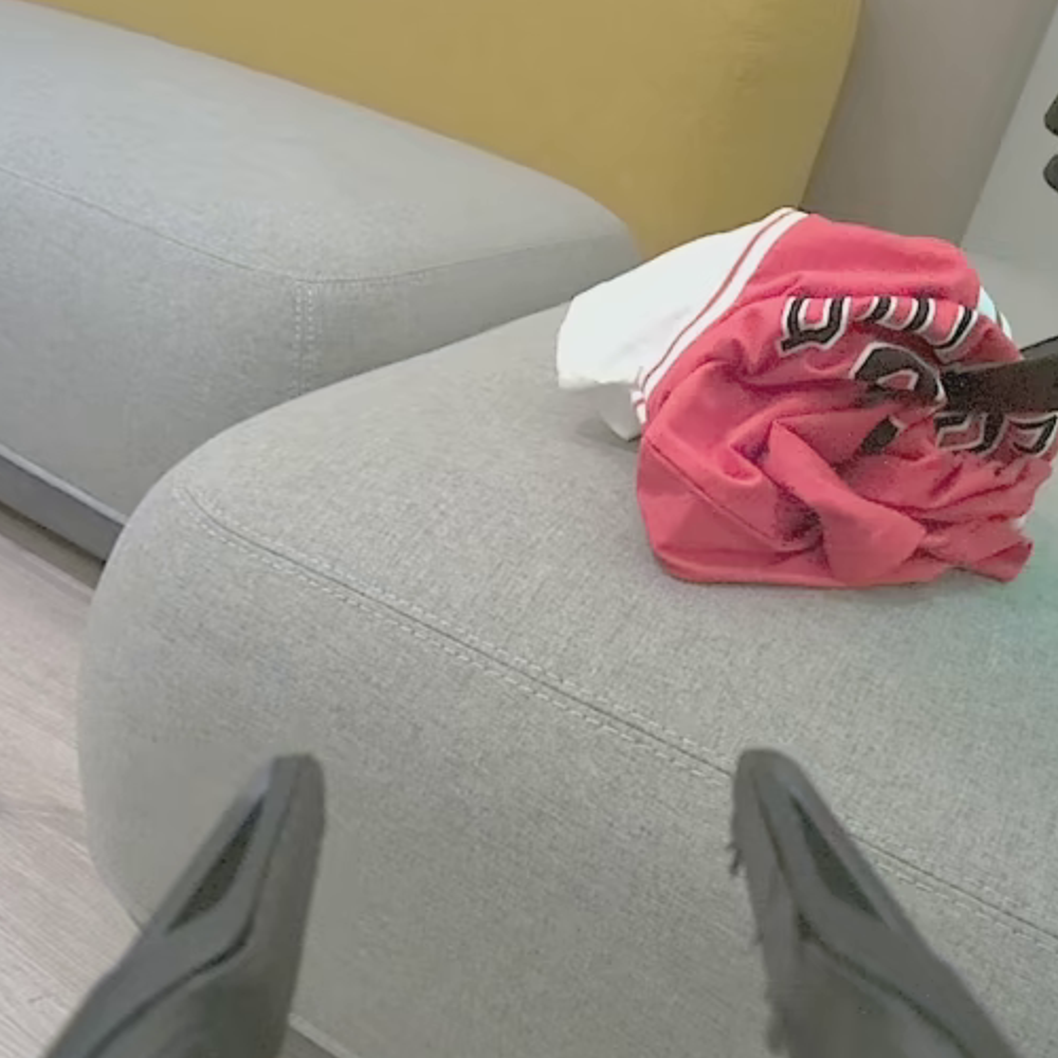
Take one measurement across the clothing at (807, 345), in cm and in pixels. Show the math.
Actual size ≈ 14.7 cm
Edges: (807, 214), (807, 585)
Size in the image = 585 - 214 = 371 px
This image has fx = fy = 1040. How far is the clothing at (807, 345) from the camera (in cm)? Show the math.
Distance = focal length × actual size / size in the image = 1040 × 14.7 / 371 = 41.2 cm
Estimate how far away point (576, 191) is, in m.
1.08
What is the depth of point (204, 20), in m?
1.32
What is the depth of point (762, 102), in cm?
108.0
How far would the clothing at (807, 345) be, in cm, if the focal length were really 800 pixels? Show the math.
Distance = focal length × actual size / size in the image = 800 × 14.7 / 371 = 31.7 cm
